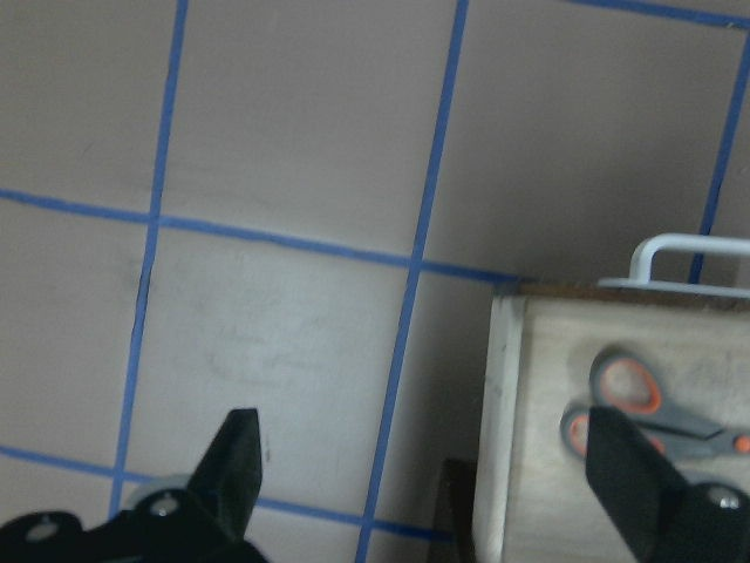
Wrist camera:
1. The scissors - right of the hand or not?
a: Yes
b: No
a
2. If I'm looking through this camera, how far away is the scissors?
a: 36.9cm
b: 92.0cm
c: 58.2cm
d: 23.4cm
a
